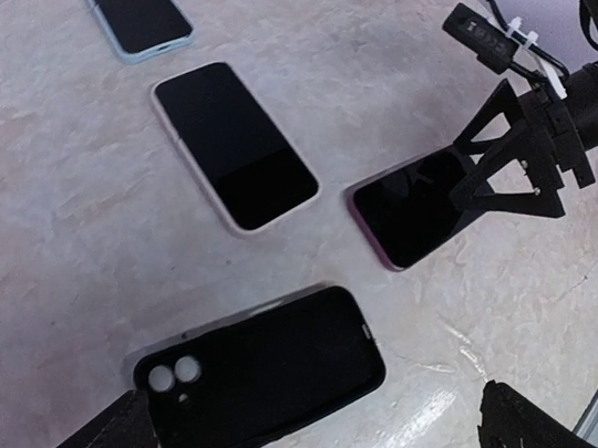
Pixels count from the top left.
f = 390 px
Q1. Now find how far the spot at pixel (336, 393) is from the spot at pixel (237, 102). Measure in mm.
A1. 225 mm.

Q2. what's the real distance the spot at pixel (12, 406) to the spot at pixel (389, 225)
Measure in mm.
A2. 295 mm.

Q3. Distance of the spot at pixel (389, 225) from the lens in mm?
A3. 289 mm.

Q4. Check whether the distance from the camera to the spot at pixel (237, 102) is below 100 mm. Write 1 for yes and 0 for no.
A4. 0

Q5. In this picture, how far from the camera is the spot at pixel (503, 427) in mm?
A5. 78 mm.

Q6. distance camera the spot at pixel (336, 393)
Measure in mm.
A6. 236 mm.

